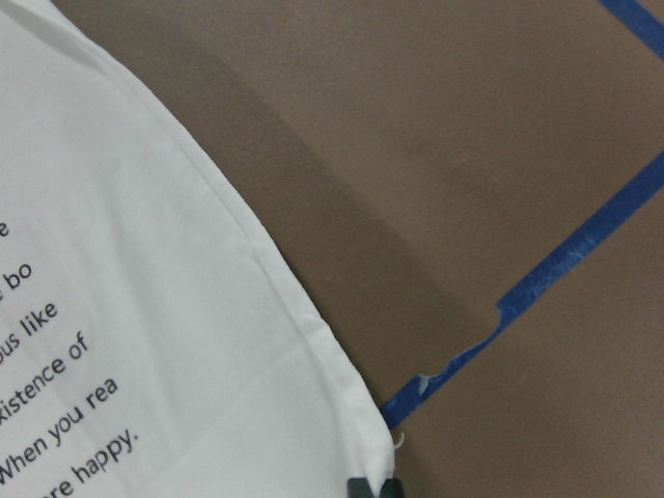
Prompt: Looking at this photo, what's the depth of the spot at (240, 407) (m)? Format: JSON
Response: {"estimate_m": 0.202}

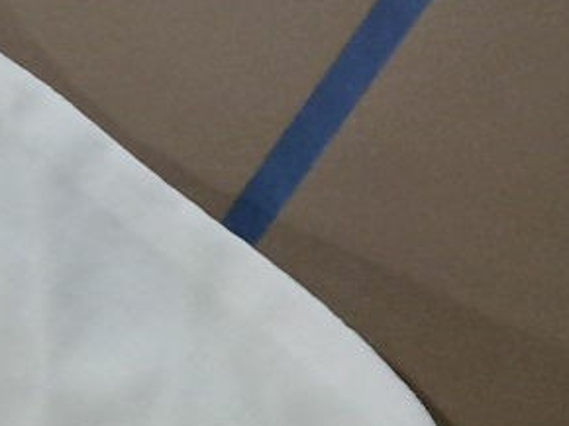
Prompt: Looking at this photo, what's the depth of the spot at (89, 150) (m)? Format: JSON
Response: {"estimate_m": 0.213}

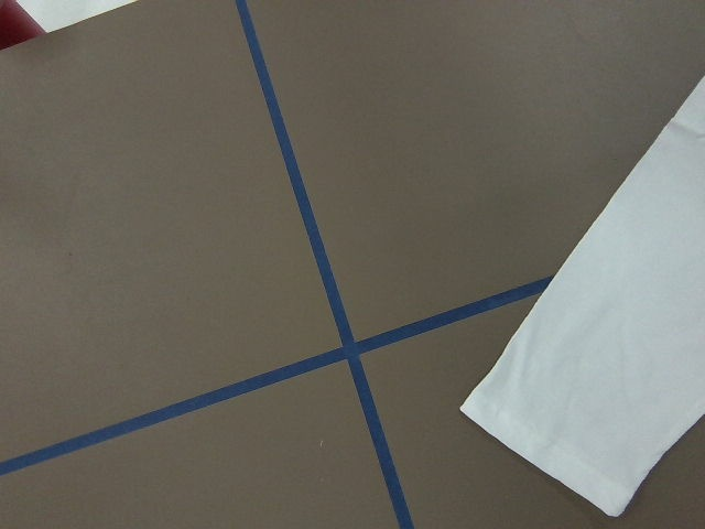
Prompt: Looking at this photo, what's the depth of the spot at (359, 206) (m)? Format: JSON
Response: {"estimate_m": 0.430}

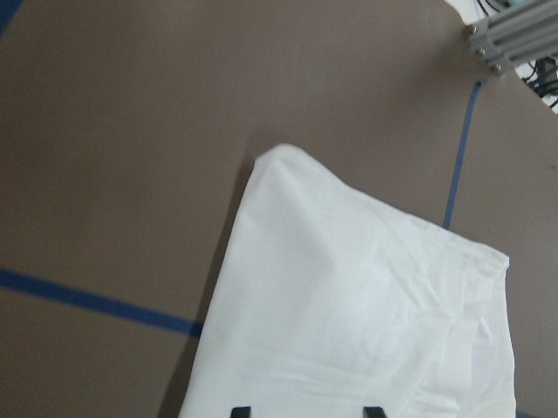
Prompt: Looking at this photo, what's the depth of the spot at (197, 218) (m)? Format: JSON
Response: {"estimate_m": 0.274}

